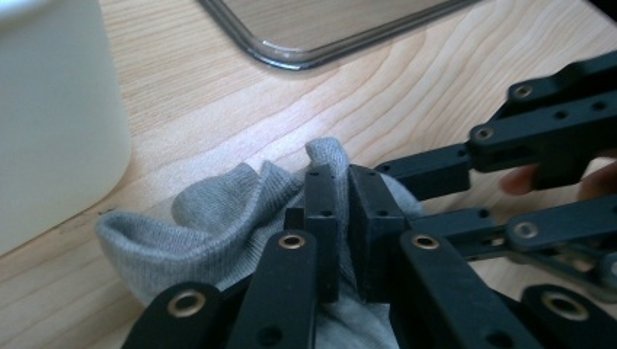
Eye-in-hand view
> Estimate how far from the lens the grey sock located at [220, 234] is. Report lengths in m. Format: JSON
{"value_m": 0.091}
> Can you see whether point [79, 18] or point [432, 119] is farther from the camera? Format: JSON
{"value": "point [432, 119]"}
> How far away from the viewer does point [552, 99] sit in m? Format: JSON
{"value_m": 0.100}
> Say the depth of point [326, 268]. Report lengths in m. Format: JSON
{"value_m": 0.077}
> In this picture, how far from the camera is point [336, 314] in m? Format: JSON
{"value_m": 0.085}
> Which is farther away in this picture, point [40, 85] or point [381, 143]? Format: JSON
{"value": "point [381, 143]"}
